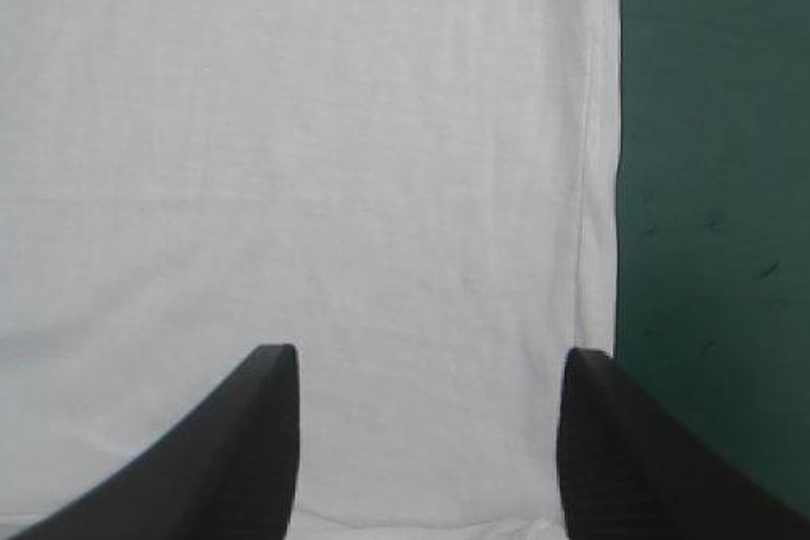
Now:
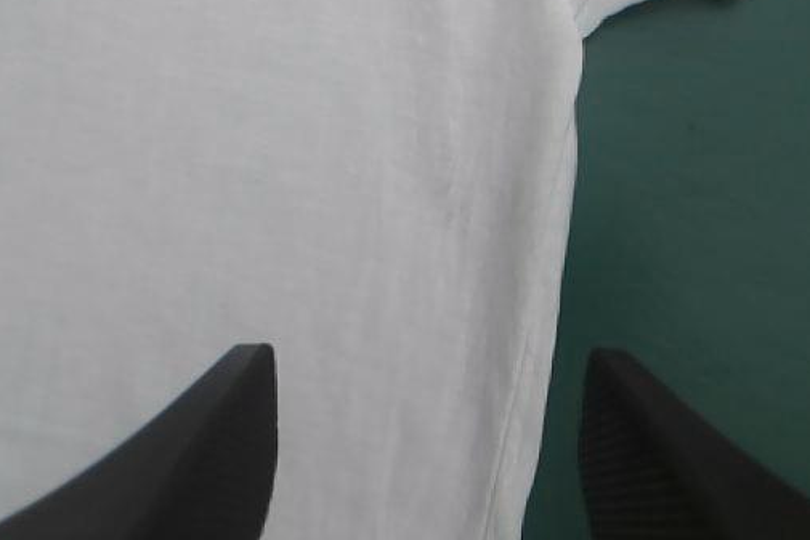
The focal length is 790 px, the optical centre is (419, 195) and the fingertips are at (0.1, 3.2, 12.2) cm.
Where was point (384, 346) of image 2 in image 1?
[472, 73]
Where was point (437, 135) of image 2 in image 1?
out of view
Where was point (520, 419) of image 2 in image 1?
[597, 99]
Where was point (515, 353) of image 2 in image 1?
[585, 43]
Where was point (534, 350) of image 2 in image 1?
[602, 35]
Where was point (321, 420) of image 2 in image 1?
[427, 145]
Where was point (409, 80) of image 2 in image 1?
out of view
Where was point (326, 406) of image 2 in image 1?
[429, 132]
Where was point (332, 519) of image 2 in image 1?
[446, 227]
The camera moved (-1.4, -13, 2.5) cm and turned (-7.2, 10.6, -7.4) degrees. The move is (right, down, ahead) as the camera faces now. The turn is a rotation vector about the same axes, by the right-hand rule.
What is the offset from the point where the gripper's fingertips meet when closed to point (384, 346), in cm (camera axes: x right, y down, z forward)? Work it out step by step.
Match in image 1: (472, 73)
Lens distortion: small
Corrected for the turn = (472, 73) rotated by (7.2, -10.6, 7.4) degrees = (347, -33)
Shift in y = -33 - 346 = -379 px
Pixels from centre = -33 - 195 = -228 px
Depth = (focal length * move down - pixels from centre * move ahead) / shift = (790 * (-13) - (-228) * 2.5) / (-379) = (-10270 - (-570)) / (-379) = -9700 / (-379) = 25.6 cm
Right of the camera = (x - centre x) * depth / focal length = (384 - 419) * 25.6 / 790 = -1.1 cm
Down from the camera = (y - centre y) * depth / focal length = (346 - 195) * 25.6 / 790 = 4.9 cm
Offset = (right, down, depth) - fingertips = (-1.1, 4.9, 25.6) - (0.1, 3.2, 12.2) = (-1.2, 1.7, 13.4) cm
If I closed now, would that point be between the fingertips? no
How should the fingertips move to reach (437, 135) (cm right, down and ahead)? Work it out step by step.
Match in image 1: out of view, so can't triangulate
Depth ~ 26.0 cm
Right of the camera = (x - centre x) * depth / focal length = (437 - 419) * 26.0 / 790 = 0.6 cm
Down from the camera = (y - centre y) * depth / focal length = (135 - 195) * 26.0 / 790 = -2.0 cm
Offset = (right, down, depth) - fingertips = (0.6, -2.0, 26.0) - (0.1, 3.2, 12.2) = (0.5, -5.2, 13.8) cm
If I closed now, would that point be between the fingertips? no
